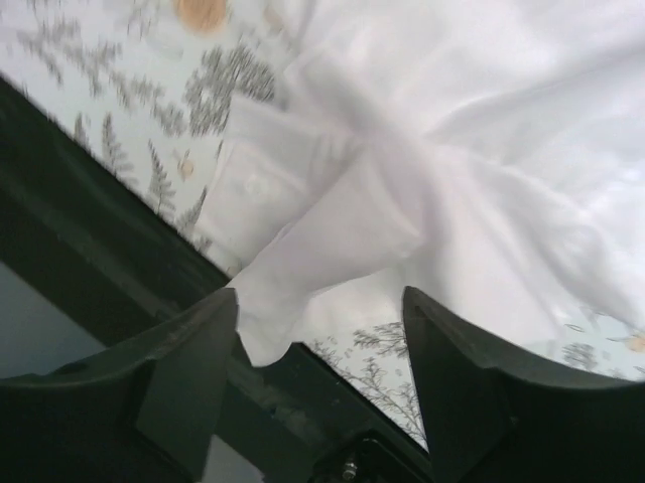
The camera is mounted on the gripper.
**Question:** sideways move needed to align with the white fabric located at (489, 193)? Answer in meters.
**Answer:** right by 0.093 m

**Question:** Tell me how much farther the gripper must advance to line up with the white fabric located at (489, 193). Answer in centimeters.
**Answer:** 8.2 cm

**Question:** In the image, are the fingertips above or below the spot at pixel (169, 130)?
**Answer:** below

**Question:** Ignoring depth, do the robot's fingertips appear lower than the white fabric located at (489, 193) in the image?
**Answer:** yes

